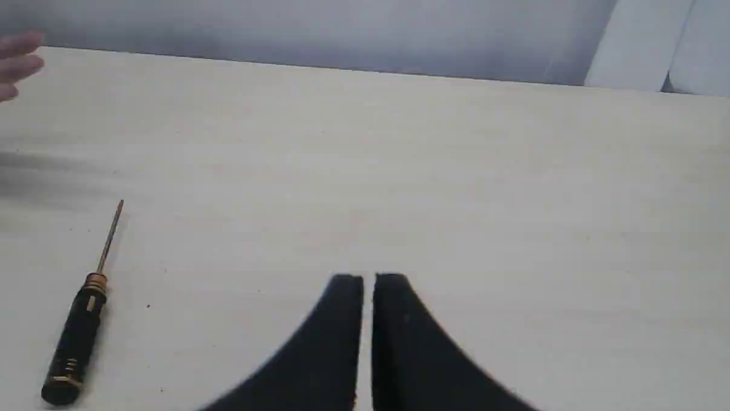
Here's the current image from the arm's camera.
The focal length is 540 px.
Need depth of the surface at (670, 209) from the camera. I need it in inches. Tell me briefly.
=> The surface at (670, 209) sits 18.6 in from the camera.
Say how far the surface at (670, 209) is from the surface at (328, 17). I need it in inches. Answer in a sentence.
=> The surface at (328, 17) lies at a distance from the surface at (670, 209) of about 17.0 in.
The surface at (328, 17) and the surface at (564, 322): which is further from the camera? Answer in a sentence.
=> Looking at the surface at (328, 17) and the surface at (564, 322), the one further back is the surface at (328, 17).
